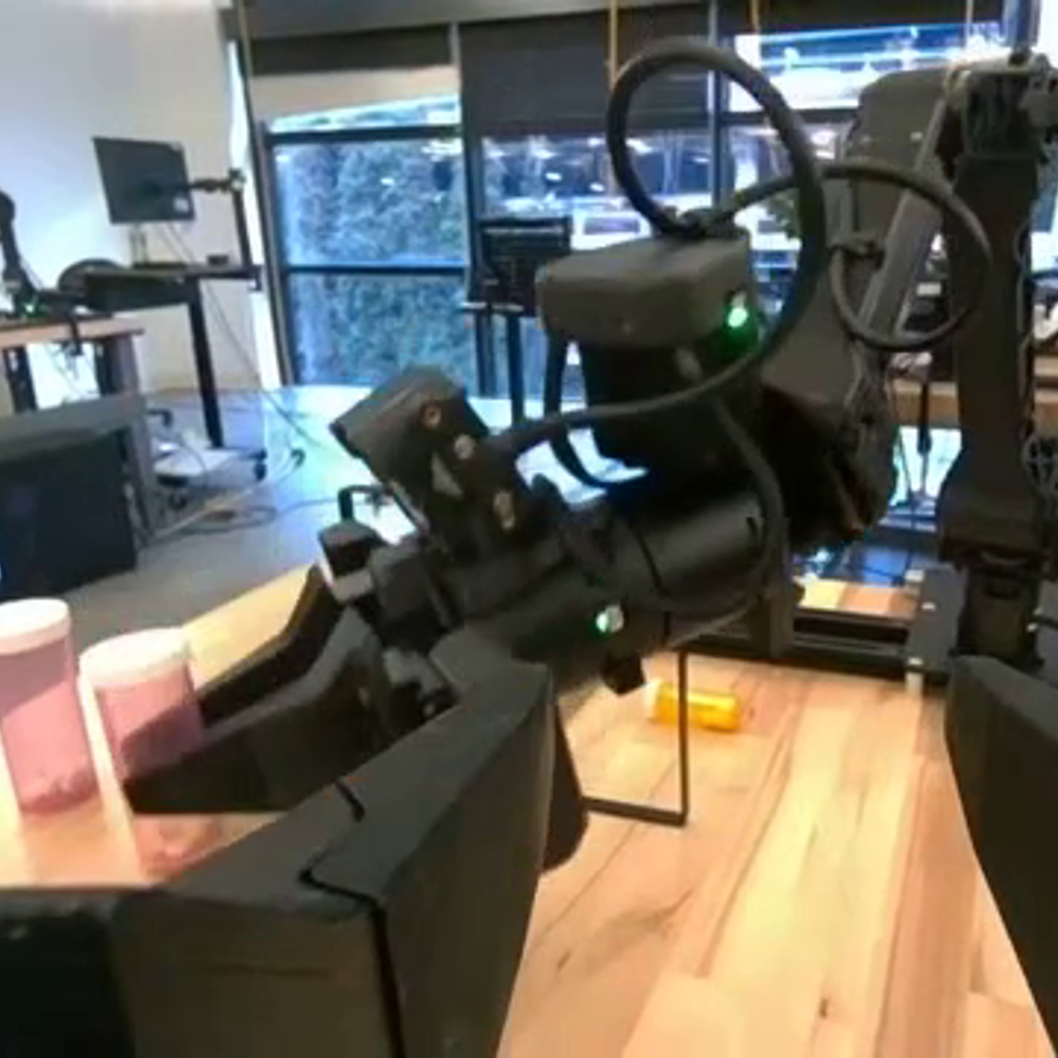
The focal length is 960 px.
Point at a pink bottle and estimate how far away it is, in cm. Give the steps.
Location: (22, 630)
Endpoints: (14, 604), (48, 810)
Size in the image = √((48 - 14)² + (810 - 604)²) = 209 px
Actual size ≈ 6.5 cm
Depth = focal length × actual size / size in the image = 960 × 6.5 / 209 = 29.9 cm
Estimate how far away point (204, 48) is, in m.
4.24
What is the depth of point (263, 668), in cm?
28.7
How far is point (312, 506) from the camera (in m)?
3.79
